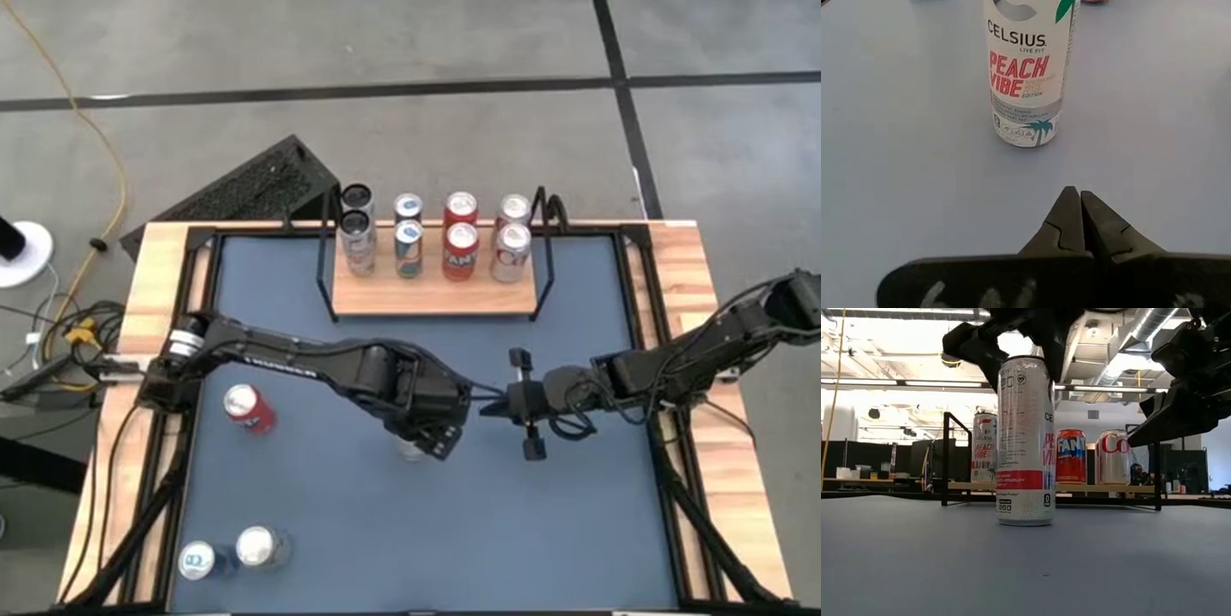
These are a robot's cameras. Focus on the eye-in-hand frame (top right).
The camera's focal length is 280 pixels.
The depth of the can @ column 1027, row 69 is 170 mm.
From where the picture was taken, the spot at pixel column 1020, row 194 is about 208 mm away.
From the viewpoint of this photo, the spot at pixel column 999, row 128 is 229 mm away.
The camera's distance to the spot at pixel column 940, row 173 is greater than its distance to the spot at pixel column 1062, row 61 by 44 mm.
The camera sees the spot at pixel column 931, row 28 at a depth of 340 mm.
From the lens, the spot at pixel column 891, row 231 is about 190 mm away.
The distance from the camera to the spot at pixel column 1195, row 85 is 293 mm.
